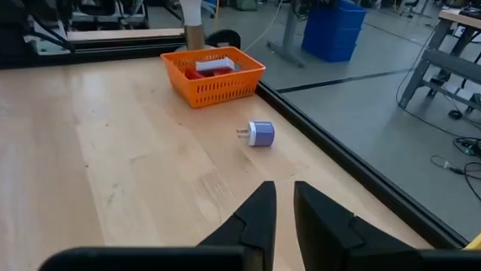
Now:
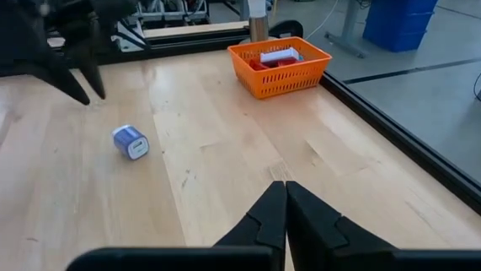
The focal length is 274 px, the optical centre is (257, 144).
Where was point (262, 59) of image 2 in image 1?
[197, 68]
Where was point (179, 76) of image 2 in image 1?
[107, 83]
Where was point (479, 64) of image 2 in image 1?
[399, 76]
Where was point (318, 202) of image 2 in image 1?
on the gripper
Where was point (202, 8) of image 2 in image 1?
[140, 12]
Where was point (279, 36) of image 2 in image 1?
[216, 45]
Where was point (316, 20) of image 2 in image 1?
[258, 30]
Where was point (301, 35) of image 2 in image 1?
[238, 44]
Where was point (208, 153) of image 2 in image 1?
[138, 165]
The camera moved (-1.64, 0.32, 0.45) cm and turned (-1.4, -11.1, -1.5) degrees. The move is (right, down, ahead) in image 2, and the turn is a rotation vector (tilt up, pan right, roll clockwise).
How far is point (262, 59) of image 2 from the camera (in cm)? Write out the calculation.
Match in image 1: (197, 68)
Lens distortion: small
Without the rotation = (197, 68) rotated by (1.4, 11.1, 1.5) degrees = (253, 62)
Parallax in x = 253 − 262 = -9 px, too small to triangulate
Depth ≈ 49.0 cm
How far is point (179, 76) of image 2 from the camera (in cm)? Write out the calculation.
Match in image 1: (107, 83)
Lens distortion: small
Without the rotation = (107, 83) rotated by (1.4, 11.1, 1.5) degrees = (171, 78)
Parallax in x = 171 − 179 = -8 px, too small to triangulate
Depth ≈ 51.5 cm
